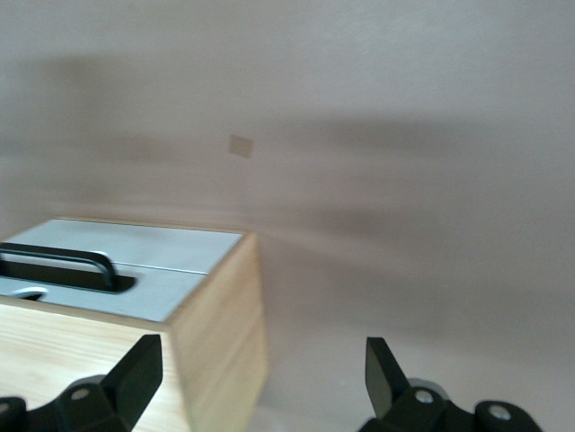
Input: What's the range from the camera to the handle? Roughly is fine.
Output: Close to 36 cm.
